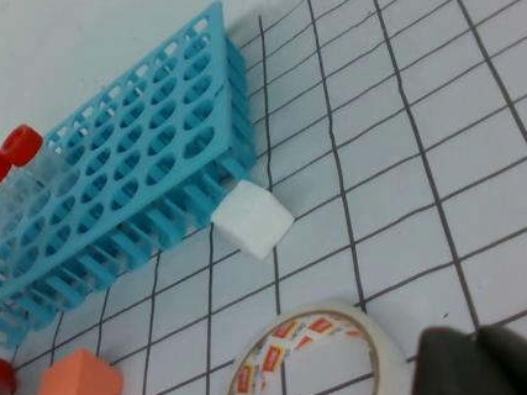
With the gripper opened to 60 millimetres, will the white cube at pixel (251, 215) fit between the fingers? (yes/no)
yes
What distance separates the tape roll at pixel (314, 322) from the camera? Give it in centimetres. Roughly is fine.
Depth: 34 centimetres.
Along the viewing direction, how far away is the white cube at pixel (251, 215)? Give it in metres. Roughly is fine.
Looks like 0.40 metres.
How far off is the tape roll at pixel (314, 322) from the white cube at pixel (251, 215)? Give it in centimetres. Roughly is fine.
Looks like 8 centimetres.
